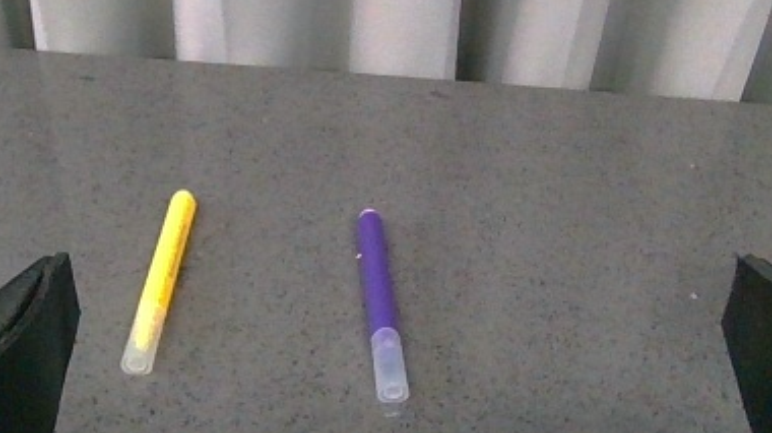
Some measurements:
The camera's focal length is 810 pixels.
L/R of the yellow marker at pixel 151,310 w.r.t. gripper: left
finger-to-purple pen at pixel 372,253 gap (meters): 0.368
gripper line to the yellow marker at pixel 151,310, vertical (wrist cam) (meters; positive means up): -0.226
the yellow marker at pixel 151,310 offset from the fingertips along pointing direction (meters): 0.236
